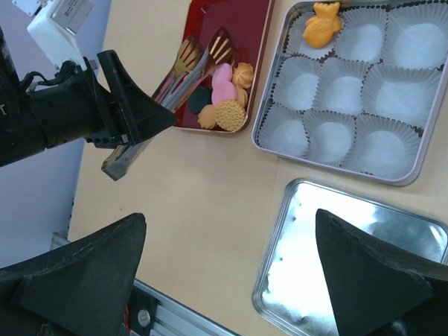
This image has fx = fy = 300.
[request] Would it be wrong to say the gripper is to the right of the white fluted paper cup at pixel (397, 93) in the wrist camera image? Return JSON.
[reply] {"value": "yes"}
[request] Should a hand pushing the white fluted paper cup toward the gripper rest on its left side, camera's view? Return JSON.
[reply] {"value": "no"}
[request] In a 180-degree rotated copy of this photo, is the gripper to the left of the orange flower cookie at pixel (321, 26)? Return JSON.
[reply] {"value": "no"}
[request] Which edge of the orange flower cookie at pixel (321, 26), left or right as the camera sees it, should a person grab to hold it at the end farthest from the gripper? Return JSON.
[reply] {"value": "right"}
